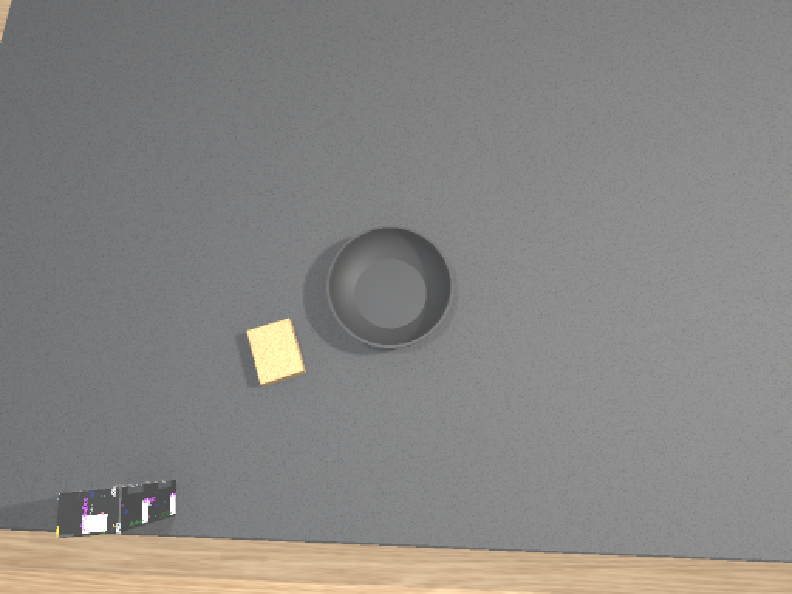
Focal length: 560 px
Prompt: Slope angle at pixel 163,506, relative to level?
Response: 90 deg.

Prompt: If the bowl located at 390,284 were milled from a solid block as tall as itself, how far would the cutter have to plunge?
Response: 0.03 m.

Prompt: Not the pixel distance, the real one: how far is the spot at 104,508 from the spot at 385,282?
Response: 0.29 m.

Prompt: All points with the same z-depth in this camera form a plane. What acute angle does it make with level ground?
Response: 15 deg.

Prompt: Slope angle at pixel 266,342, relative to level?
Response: 0 deg.

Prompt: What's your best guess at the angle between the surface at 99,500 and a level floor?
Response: 0 deg.

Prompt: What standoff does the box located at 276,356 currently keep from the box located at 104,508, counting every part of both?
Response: 0.11 m.

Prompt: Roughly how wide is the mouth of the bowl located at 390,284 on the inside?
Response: 0.11 m.

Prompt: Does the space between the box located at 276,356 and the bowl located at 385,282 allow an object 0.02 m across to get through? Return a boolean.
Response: True

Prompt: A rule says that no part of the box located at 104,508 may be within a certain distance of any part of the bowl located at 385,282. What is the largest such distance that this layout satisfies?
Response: 0.19 m.

